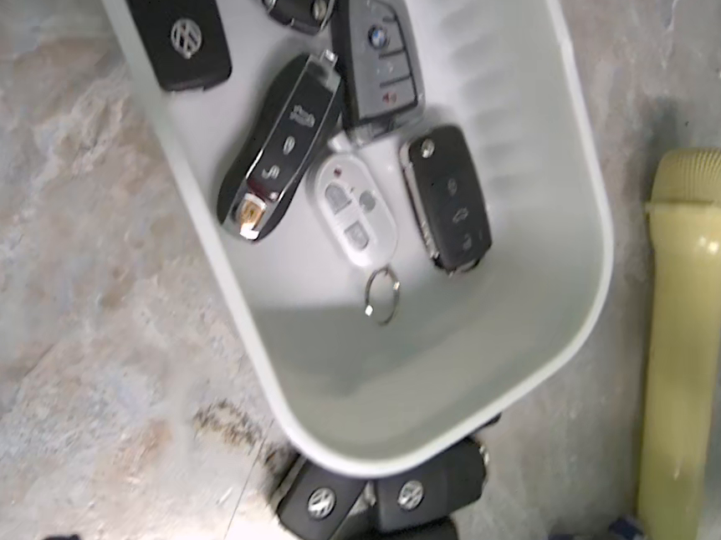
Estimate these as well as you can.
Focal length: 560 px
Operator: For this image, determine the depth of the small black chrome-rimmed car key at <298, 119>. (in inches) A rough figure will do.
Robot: 9 inches
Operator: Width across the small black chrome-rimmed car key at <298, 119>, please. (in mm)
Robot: 27 millimetres
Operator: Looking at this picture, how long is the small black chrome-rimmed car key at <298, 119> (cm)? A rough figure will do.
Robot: 8 centimetres
